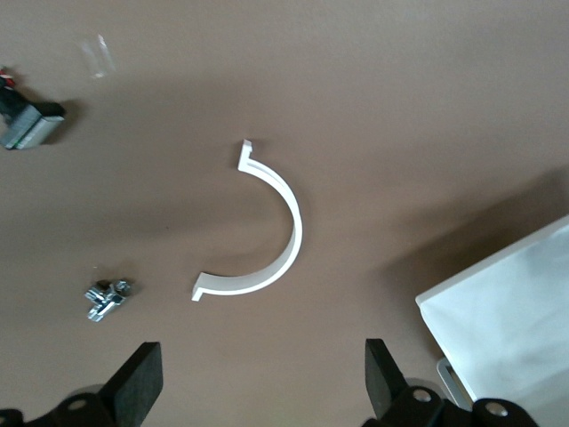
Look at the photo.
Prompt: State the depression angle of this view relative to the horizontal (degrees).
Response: 64 degrees.

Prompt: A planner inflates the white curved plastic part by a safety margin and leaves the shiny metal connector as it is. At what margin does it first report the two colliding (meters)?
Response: 0.077 m.

